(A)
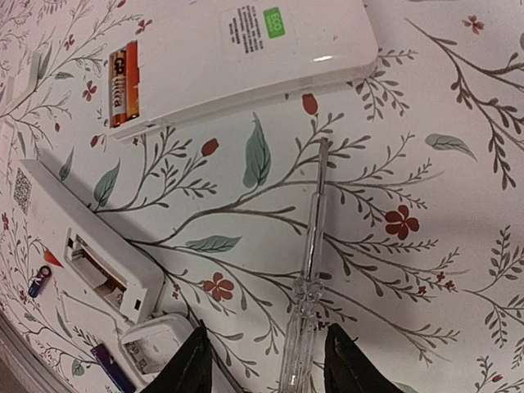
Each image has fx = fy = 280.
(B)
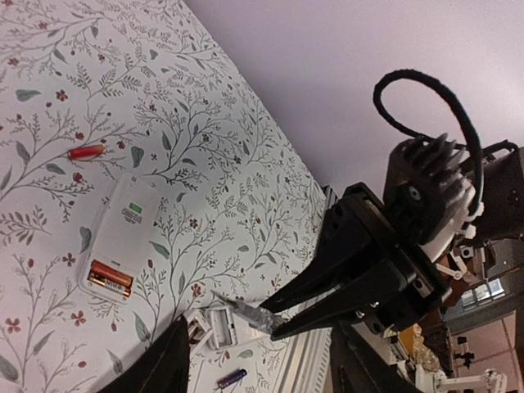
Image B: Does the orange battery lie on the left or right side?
left
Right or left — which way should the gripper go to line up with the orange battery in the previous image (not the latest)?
left
